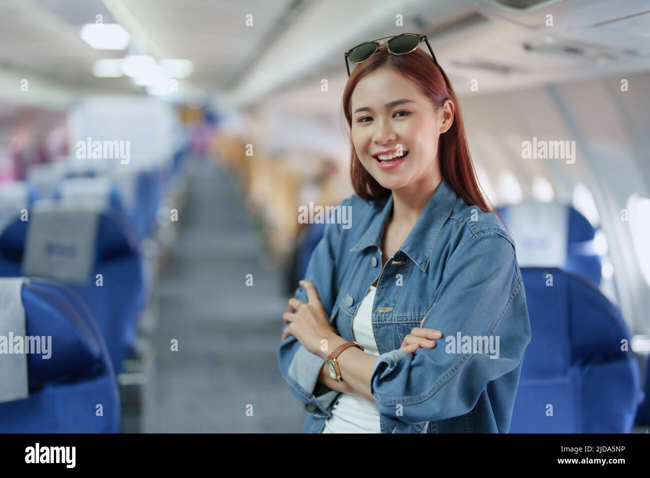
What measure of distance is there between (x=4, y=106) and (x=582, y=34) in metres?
8.79

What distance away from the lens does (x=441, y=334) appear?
4.56ft

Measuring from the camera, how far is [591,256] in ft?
10.2

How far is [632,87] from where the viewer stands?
10.2 ft

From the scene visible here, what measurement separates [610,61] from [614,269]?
5.13 feet

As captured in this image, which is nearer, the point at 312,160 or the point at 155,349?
the point at 155,349

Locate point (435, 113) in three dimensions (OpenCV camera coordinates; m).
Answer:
(0.26, -0.29, 1.52)

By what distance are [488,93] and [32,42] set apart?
3902mm

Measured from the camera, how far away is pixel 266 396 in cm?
465

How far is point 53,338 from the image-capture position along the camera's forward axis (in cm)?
171

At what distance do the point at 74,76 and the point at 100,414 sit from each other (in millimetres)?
8518

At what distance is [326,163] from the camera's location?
838 cm

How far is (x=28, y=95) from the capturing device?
899 centimetres

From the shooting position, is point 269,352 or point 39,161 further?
point 39,161

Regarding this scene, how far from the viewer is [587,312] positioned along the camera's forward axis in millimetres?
2016

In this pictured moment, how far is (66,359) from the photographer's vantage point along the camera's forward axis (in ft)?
5.73

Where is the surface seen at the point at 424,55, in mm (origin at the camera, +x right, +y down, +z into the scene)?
(230, -424, 1510)

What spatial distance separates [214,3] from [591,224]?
6.95 feet

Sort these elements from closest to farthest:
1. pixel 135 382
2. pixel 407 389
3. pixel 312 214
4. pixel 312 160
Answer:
pixel 407 389 → pixel 135 382 → pixel 312 214 → pixel 312 160

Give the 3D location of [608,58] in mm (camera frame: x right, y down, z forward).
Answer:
(1114, -709, 2566)

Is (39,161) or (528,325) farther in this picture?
(39,161)

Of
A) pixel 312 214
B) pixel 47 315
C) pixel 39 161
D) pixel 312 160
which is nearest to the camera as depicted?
pixel 47 315

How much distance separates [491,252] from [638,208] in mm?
2588
